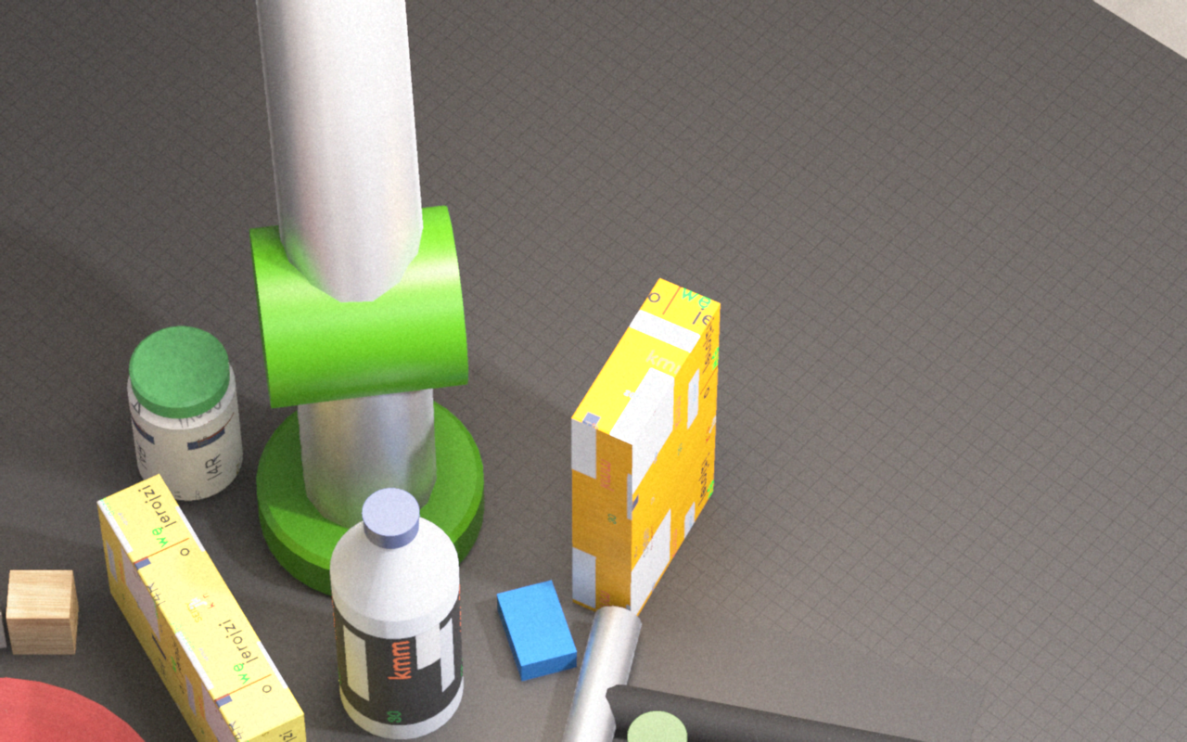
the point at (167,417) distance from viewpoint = 8.9ft
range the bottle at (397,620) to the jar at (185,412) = 0.7ft
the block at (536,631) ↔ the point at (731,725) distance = 0.4ft
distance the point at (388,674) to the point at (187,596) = 0.4ft
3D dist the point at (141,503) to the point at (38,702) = 0.4ft
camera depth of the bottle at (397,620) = 8.5ft
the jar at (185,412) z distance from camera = 8.9ft
